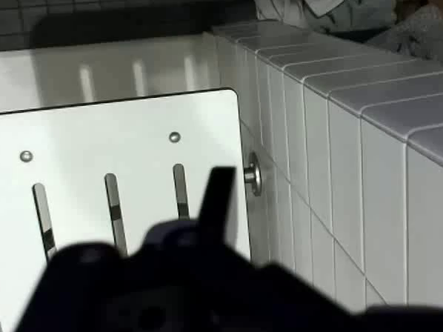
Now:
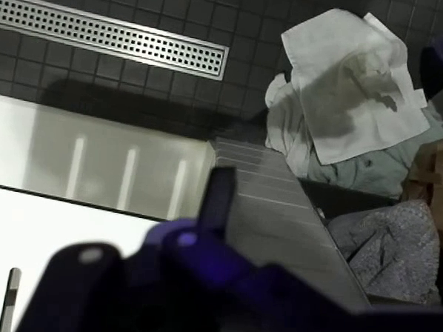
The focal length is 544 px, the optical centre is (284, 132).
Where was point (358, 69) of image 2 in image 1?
out of view
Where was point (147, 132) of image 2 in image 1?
[145, 42]
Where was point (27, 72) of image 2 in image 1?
[6, 22]
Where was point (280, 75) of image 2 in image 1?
out of view
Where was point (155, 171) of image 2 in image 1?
[165, 75]
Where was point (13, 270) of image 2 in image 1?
[107, 177]
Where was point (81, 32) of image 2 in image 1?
out of view
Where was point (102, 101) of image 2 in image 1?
[90, 26]
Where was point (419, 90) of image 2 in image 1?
out of view
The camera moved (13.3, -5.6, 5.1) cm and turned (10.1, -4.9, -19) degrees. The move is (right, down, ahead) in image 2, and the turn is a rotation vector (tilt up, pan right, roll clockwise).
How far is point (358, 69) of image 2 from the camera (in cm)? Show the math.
Same point in image 1: out of view, so can't triangulate
Depth by eye ≈ 112.5 cm
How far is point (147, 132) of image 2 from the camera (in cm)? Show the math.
Same point in image 1: (145, 42)
Lens distortion: small
Without the rotation = (145, 42) rotated by (-10.1, 4.9, 19) degrees = (215, 106)
Shift in x = 215 - 147 = 68 px
Pixels from centre = 215 - 284 = -69 px
Depth = (focal length * move right - pixels from centre * move ahead) / shift = (544 * 13.3 - (-69) * 5.1) / 68 = (7235.2 - (-351.9)) / 68 = 7587.1 / 68 = 111.6 cm
